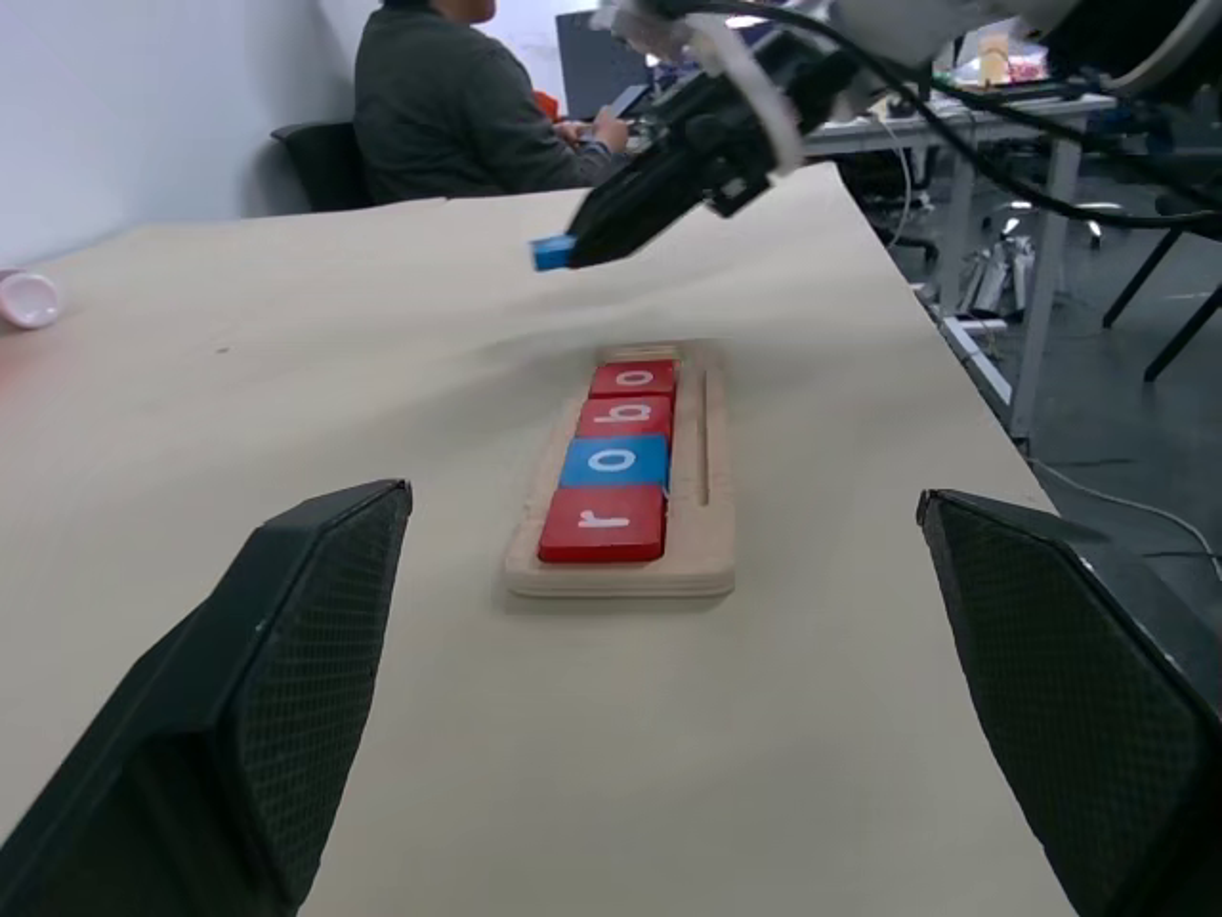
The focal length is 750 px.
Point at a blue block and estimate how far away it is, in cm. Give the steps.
Position in the image: (617, 459)
Opposite edges: (565, 462), (666, 460)
Span in pixels = √((666 − 565)² + (462 − 460)²) = 101 px
Physical span ≈ 3.2 cm
Depth = focal length × physical span ÷ span in pixels = 750 × 3.2 ÷ 101 = 23.8 cm
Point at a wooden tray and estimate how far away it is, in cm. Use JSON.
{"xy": [697, 562], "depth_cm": 19.2}
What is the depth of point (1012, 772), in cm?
7.9
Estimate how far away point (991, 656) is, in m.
0.084
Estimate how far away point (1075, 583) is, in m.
0.069
